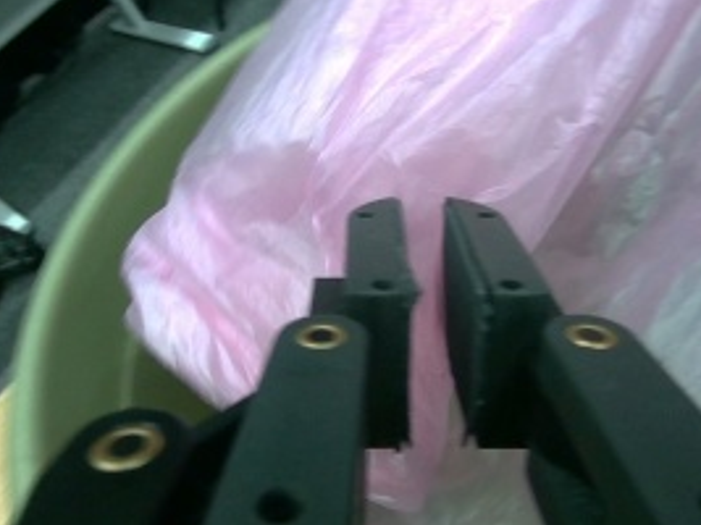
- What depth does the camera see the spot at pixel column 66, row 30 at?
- 1.959 metres
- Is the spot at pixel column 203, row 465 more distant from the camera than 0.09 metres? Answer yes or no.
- no
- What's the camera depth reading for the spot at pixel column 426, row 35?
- 0.121 metres
